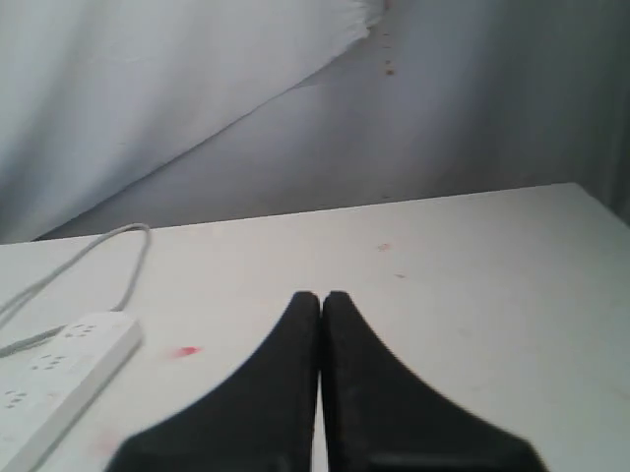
jaw alignment to the power strip located at <59, 378>: 0.21 metres left / 0.19 metres down
forward gripper travel left to the power strip located at <59, 378>: 0.23 metres
